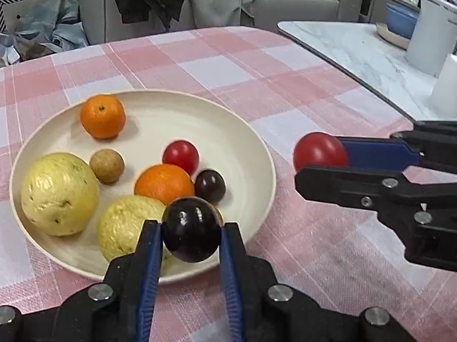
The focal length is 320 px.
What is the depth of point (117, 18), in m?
1.184
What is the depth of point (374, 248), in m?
0.244
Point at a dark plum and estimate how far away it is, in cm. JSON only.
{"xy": [192, 236], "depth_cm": 12.4}
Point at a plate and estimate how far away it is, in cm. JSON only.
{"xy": [255, 155], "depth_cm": 29.6}
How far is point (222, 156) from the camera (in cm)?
31.7
